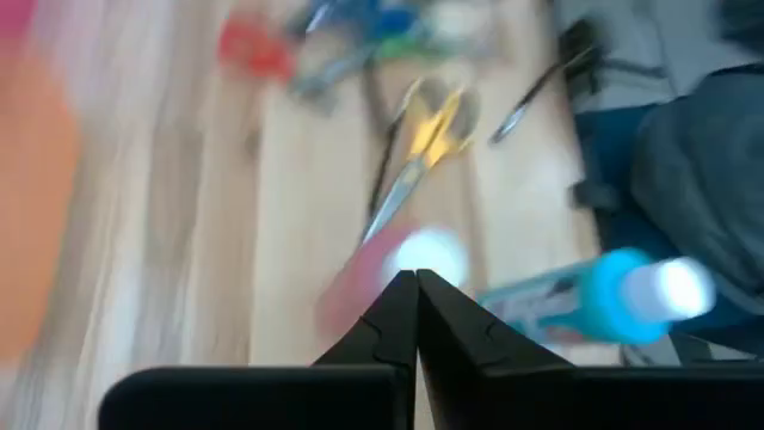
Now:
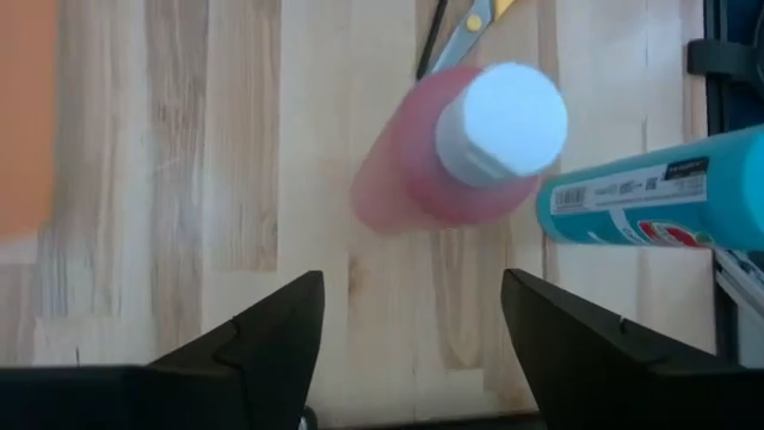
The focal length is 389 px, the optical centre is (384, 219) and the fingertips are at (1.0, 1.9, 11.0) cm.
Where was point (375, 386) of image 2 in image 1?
out of view
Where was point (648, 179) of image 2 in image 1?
[545, 292]
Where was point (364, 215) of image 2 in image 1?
[323, 328]
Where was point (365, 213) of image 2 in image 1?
[324, 327]
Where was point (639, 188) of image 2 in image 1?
[540, 299]
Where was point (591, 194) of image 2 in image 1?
[510, 304]
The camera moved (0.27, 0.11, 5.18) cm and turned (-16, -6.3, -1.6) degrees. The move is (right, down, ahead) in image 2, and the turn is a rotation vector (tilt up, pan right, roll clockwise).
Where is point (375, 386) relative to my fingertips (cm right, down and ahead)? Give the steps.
Match in image 1: out of view, so can't triangulate
Depth ≈ 24.9 cm
Right of the camera = (x − centre x) × depth ÷ focal length = (375 − 384) × 24.9 ÷ 389 = -0.6 cm
Down from the camera = (y − centre y) × depth ÷ focal length = (386 − 219) × 24.9 ÷ 389 = 10.7 cm
From the fingertips = (right, down, depth) − fingertips = (-0.6, 10.7, 24.9) − (1.0, 1.9, 11.0) = (-1.6, 8.8, 13.9) cm
Between the fingers? no
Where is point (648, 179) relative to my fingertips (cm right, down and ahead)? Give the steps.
Match in image 1: (545, 292)
Lens distortion: small
With the camera's turn undone = (545, 292) rotated by (16, 6.3, 1.6) degrees = (594, 189)
Shift in x = 594 − 648 = -54 px
Pixels from centre = 594 − 384 = 210 px
Depth = (focal length × move right − pixels from centre × move ahead) ÷ shift = (389 × 0.27 − 210 × 5.18) ÷ (-54) = (105.03 − 1087.8) ÷ (-54) = -982.77 ÷ (-54) = 18.2 cm
Right of the camera ≈ 12.5 cm
Down from the camera ≈ -1.9 cm
From the fingertips = (right, down, depth) − fingertips = (12.5, -1.9, 18.2) − (1.0, 1.9, 11.0) = (11.5, -3.8, 7.2) cm
Between the fingers? no
